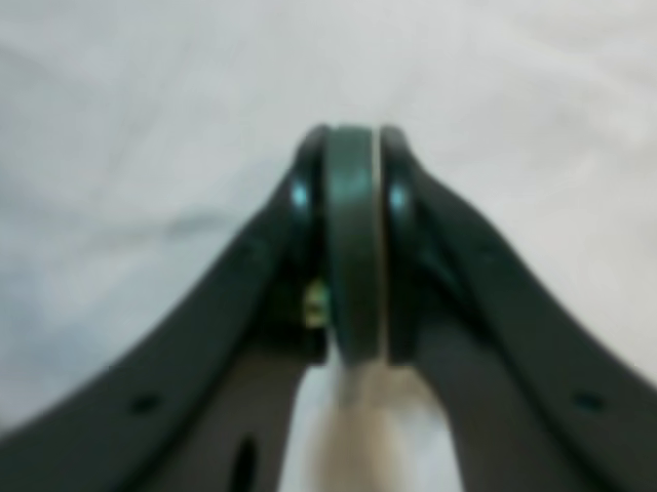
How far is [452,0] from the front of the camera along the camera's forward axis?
5.00 inches

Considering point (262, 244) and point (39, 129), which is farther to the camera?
point (39, 129)

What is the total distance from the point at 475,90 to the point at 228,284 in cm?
7.8

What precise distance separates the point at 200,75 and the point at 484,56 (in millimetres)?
66

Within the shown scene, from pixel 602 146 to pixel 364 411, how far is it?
8.2 centimetres

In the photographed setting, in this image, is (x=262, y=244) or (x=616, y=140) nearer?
(x=262, y=244)

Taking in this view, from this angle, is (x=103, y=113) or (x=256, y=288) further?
(x=103, y=113)

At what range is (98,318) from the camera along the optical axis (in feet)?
0.428

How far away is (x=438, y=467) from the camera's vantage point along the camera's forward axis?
127 millimetres

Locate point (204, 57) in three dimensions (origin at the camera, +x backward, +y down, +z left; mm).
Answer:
(-129, -43, 28)

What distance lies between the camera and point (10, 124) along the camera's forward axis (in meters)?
0.131

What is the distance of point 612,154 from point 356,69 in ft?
0.206

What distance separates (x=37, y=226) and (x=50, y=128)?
2.2 centimetres

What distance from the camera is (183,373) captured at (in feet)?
0.211

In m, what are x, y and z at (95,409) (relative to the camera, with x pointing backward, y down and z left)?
(-0.060, 0.016, 0.023)

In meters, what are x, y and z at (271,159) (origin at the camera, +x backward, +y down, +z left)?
(-0.129, -0.020, 0.013)

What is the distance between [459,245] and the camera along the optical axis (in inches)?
3.33

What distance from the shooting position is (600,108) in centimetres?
12.6

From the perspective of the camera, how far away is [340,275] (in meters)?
0.094

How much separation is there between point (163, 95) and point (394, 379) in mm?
83

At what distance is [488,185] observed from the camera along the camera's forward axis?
0.416 ft
